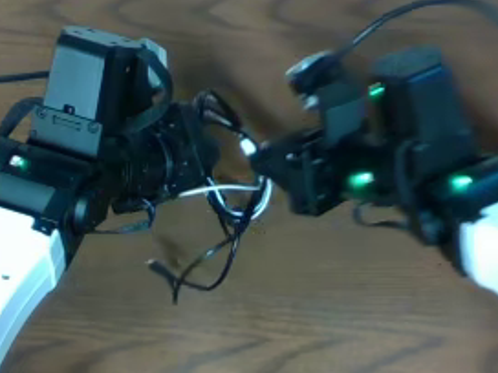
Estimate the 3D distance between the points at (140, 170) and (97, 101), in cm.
8.7
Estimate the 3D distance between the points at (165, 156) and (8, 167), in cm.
16.4
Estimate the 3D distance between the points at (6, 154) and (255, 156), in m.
0.319
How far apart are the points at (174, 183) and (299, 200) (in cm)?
11.9
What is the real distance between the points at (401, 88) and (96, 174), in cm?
24.2
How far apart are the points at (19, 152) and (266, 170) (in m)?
0.313
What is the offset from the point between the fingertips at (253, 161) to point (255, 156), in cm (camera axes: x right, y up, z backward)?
0.1, 0.4, 0.9
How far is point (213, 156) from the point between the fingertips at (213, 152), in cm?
1.9
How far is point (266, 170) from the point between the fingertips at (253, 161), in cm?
2.1
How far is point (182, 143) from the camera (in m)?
0.659
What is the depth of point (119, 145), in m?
0.616
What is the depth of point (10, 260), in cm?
48.6
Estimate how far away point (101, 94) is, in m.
0.560
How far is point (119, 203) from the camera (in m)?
0.705
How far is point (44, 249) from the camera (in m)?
0.496
